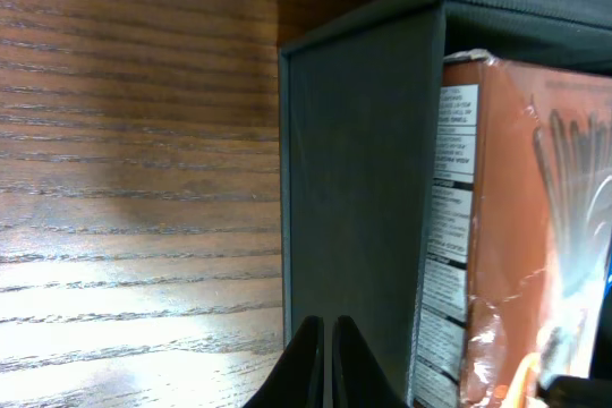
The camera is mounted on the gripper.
- Would you say the brown box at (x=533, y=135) is less than 10 cm from the gripper's fingertips?
= Yes
